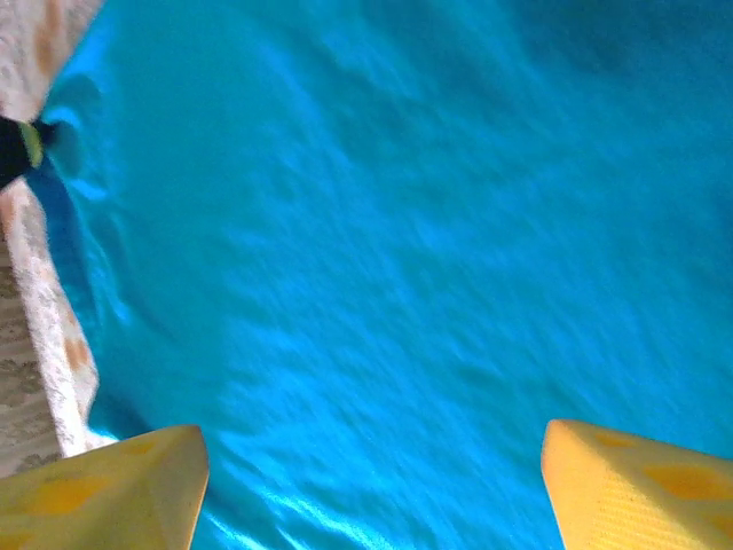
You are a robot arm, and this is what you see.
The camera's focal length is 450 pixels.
Prompt: Which is nearer to the camera, would you say: the point at (201, 114) or the point at (386, 305)?
Response: The point at (386, 305)

Prompt: Compared with the point at (76, 39), is the point at (557, 170) farther from the camera? (yes/no)
Response: No

Prompt: What's the range from the camera to the point at (422, 125), in centimetres?
Response: 16.2 cm

Prompt: Can you measure the point at (406, 221) to the point at (76, 39), in centimetres?
Response: 32.6 cm

Prompt: What's the range from the camera to the point at (67, 492), in centimetres?
Response: 6.9 cm

Prompt: What's the range from the camera to the point at (406, 221), in centimetres?
Response: 17.5 cm

Prompt: What's the spatial distance between the point at (67, 492) and the point at (201, 114), in centimetres?
Response: 22.1 cm

Prompt: Quick check: how far is the point at (386, 305) from the point at (422, 125), in centimetres?
Response: 7.3 cm

